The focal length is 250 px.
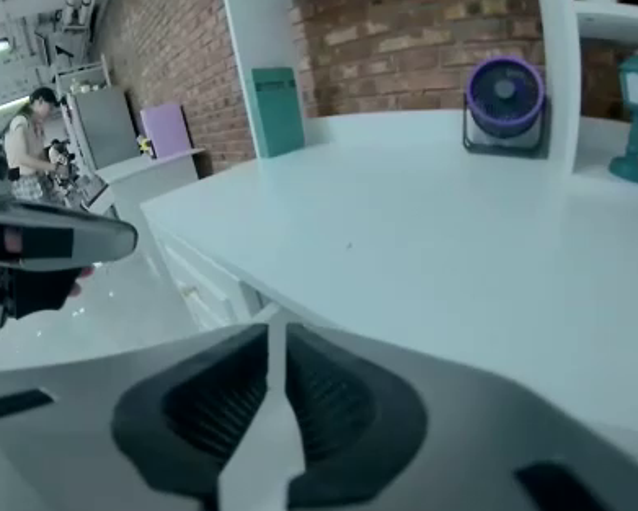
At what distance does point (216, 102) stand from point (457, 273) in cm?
135.1

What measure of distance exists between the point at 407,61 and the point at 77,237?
790mm

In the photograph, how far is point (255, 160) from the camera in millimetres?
639

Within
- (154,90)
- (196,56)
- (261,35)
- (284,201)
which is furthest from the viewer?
(154,90)

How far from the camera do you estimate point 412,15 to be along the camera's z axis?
45.4cm

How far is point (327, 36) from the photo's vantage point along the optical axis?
1.971ft

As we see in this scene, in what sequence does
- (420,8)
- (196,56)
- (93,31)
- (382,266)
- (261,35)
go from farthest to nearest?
(93,31) → (196,56) → (261,35) → (420,8) → (382,266)

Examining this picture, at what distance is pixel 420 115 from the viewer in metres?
0.550

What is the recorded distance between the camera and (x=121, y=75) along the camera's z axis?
157.6cm

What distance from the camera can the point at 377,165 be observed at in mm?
460

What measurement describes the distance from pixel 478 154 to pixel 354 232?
0.384 m

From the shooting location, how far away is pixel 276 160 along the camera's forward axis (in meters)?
0.606

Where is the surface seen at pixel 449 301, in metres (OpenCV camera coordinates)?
(0.094, 0.035, 0.175)

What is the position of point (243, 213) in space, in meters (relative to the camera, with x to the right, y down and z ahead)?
(-0.110, -0.060, 0.346)

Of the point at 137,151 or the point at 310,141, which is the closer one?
the point at 310,141

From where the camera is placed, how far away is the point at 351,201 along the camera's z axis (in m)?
0.334

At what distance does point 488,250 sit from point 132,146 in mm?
2759

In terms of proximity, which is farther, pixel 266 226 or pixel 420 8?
pixel 420 8

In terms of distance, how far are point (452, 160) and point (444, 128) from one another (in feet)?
0.586

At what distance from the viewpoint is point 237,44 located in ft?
1.530

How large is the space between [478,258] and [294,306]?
0.161 metres

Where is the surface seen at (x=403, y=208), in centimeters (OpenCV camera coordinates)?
(10.5, -5.5, 29.8)

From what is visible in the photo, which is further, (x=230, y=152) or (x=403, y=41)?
(x=230, y=152)
